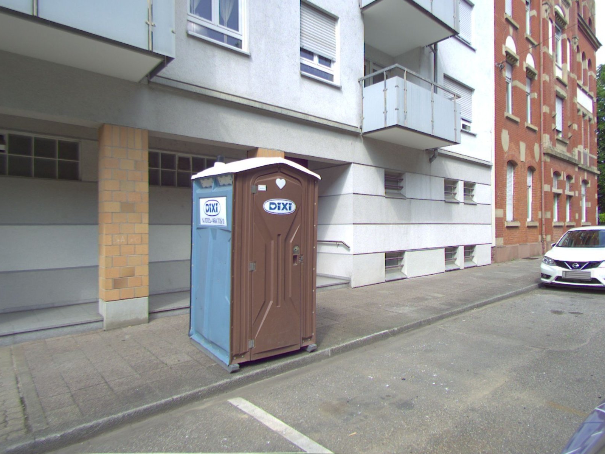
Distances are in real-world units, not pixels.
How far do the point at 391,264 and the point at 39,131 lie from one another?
783 cm

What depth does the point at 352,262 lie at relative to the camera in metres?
8.73

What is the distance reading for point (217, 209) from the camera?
4.22m

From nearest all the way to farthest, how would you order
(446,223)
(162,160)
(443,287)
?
(162,160)
(443,287)
(446,223)

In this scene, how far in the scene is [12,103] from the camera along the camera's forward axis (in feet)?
15.1

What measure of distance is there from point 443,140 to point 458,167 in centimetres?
257

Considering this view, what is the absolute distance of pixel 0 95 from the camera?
14.9 feet

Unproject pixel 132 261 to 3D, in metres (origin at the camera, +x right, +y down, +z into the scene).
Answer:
(-2.47, 0.49, 5.51)

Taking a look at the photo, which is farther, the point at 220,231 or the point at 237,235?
the point at 220,231

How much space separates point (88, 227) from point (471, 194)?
11.6m

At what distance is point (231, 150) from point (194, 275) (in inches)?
157

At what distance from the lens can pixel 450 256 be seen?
39.0ft

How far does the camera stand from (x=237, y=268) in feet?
12.8

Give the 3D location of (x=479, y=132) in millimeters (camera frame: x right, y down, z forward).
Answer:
(6125, -3141, 12887)

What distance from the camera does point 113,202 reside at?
17.6 feet

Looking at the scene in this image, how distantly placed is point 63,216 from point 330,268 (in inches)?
223

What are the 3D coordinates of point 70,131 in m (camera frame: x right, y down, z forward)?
(-3.78, -1.49, 6.14)

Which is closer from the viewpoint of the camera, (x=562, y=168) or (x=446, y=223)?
(x=446, y=223)

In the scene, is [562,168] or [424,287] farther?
[562,168]

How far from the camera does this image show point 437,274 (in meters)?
10.6

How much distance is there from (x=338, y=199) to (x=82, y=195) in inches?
209

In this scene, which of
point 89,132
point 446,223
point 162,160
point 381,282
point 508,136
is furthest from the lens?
point 508,136

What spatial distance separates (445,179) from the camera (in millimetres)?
11752
